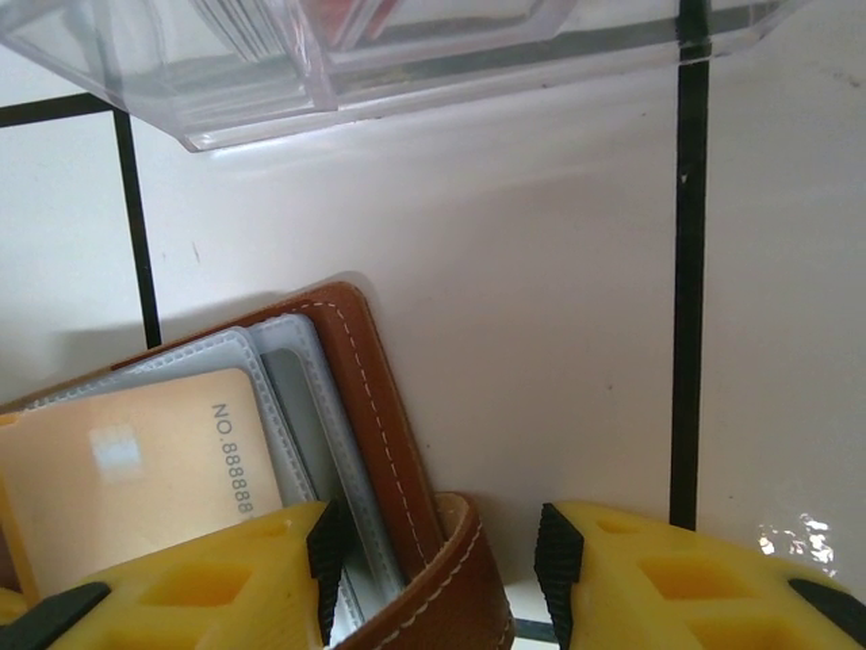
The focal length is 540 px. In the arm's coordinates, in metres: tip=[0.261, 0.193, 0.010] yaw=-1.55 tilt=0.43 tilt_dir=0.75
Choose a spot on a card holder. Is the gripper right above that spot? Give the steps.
Card holder: at (452, 605)
Going straight down, the gripper lands at: (444, 528)
Error right in the image: about 0.005 m
Error up in the image: about -0.005 m
Image right, in the arm's axes = (cos(yaw), sin(yaw)) = (cos(-1.55), sin(-1.55)) = (0.021, -1.000)
Image up, in the arm's axes = (-sin(yaw), cos(yaw)) = (1.000, 0.021)
Move = error right * image right + error up * image up = 0.005 * (0.021, -1.000) + (-0.005) * (1.000, 0.021) = (-0.005, -0.005) m
New position = tip + move = (0.261, 0.193) + (-0.005, -0.005) = (0.256, 0.188) m
Length of the move = sqrt((-0.005)^2 + (-0.005)^2) = 0.007 m
Lined up (within 0.02 m)? 0.007 < 0.02, so yes
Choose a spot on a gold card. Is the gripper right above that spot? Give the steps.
Gold card: at (115, 477)
Going straight down, the gripper lands at: (444, 528)
Error right in the image: about -0.060 m
Error up in the image: about 0.007 m
Image right, in the arm's axes = (cos(yaw), sin(yaw)) = (cos(-1.55), sin(-1.55)) = (0.021, -1.000)
Image up, in the arm's axes = (-sin(yaw), cos(yaw)) = (1.000, 0.021)
Move = error right * image right + error up * image up = -0.060 * (0.021, -1.000) + 0.007 * (1.000, 0.021) = (0.006, 0.060) m
New position = tip + move = (0.261, 0.193) + (0.006, 0.060) = (0.267, 0.253) m
Length of the move = sqrt(0.006^2 + 0.060^2) = 0.060 m
Lined up (within 0.02 m)? 0.060 >= 0.02, so no
